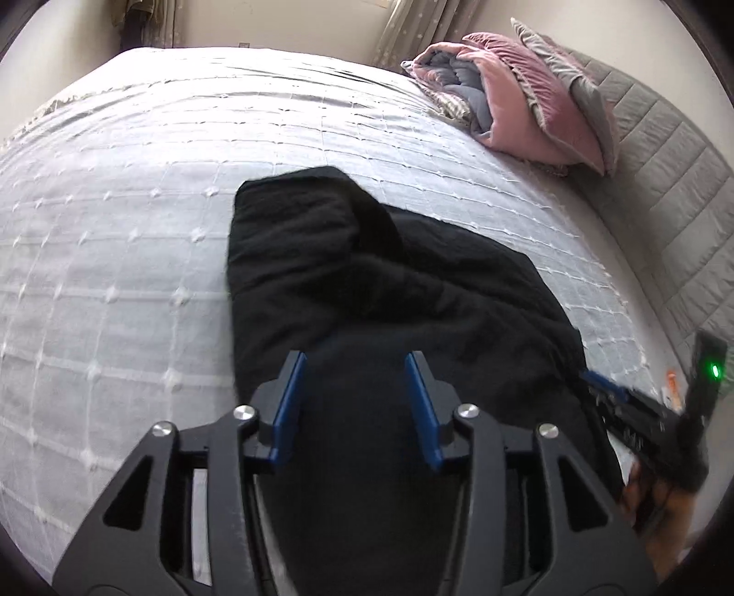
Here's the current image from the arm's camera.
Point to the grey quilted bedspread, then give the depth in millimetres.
(114, 229), 206mm
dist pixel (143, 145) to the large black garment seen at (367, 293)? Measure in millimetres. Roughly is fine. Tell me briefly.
Close to 407mm.
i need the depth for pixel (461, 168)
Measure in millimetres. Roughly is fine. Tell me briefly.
518mm.
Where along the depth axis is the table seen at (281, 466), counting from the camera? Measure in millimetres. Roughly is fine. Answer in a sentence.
I don't see the table anywhere in the frame.
